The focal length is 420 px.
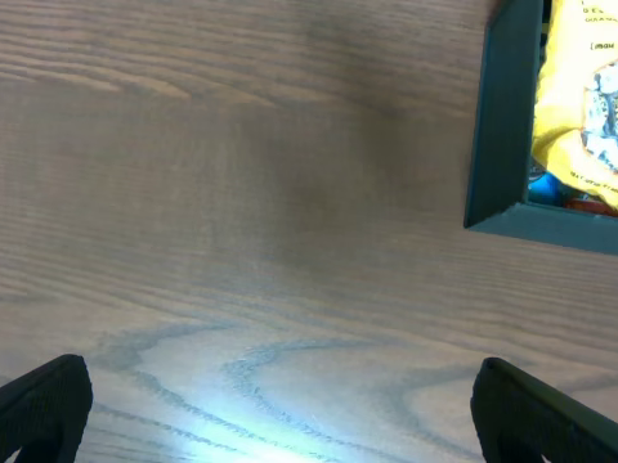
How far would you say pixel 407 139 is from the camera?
0.344 metres

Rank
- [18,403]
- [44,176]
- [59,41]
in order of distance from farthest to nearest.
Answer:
[59,41]
[44,176]
[18,403]

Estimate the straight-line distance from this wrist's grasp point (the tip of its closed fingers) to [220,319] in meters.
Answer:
0.226

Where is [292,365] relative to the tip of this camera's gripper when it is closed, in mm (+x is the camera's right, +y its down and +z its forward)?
(-4, 65, 212)

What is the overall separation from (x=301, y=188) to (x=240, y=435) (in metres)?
0.190

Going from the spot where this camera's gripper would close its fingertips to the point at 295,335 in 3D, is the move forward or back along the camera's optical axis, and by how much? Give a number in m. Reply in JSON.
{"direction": "forward", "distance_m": 0.216}

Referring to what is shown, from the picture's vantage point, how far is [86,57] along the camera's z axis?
1.136 ft

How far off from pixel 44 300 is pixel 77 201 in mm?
81

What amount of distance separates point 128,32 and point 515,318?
39.2 cm

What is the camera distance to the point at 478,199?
31.6 centimetres

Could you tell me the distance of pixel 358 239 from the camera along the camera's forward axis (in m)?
0.326

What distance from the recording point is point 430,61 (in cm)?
35.7

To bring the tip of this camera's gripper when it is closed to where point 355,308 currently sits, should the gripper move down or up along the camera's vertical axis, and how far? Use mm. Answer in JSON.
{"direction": "down", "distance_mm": 23}

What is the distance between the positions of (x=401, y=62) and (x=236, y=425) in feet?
1.035

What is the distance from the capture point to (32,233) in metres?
0.316

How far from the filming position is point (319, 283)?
1.046 ft

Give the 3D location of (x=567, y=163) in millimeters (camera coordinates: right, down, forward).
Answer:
(161, -42, 273)

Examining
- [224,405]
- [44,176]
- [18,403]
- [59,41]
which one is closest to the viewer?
[18,403]

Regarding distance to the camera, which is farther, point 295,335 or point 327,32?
point 327,32

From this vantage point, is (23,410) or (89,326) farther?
(89,326)

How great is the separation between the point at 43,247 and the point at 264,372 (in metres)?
0.200

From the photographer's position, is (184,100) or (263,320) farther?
(184,100)

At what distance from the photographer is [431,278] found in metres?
0.323

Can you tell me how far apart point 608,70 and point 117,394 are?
39.9cm

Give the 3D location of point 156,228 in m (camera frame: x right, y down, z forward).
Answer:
(-0.120, -0.003, 0.321)

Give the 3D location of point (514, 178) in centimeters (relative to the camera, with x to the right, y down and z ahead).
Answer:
(12.6, -3.3, 26.6)

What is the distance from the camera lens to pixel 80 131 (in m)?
0.334
